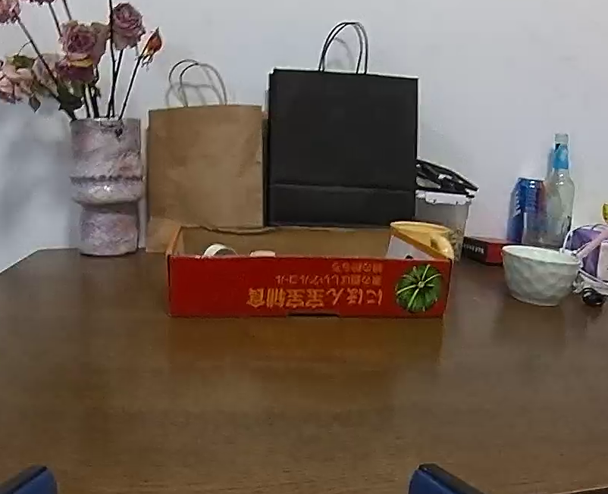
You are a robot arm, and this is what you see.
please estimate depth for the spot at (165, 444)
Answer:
Its depth is about 0.36 meters.
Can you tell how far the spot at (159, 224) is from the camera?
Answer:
Roughly 1.01 meters from the viewpoint.
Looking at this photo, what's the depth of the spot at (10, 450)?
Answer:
That's 0.33 meters.
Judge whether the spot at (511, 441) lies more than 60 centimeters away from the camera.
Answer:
No
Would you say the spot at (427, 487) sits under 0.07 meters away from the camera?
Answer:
No
